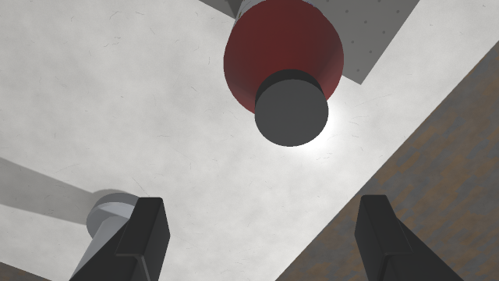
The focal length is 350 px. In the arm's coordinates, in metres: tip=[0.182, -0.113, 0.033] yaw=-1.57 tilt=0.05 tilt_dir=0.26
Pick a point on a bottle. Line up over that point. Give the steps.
Bottle: at (277, 48)
Going straight down, the gripper lands at: (261, 114)
Offset right in the image ~ 0.008 m
Offset up in the image ~ 0.038 m
Image right, in the arm's axes = (cos(yaw), sin(yaw)) = (cos(-1.57), sin(-1.57)) = (0.001, -1.000)
Image up, in the arm's axes = (-sin(yaw), cos(yaw)) = (1.000, 0.001)
Move = offset right * image right + offset up * image up = 0.008 * (0.001, -1.000) + 0.038 * (1.000, 0.001) = (0.038, -0.008) m
New position = tip + move = (0.182, -0.113) + (0.038, -0.008) = (0.220, -0.121) m
Distance to move = sqrt(0.038**2 + (-0.008)**2) = 0.039 m
Lined up before the move (within 0.02 m)? 0.039 >= 0.02, so no
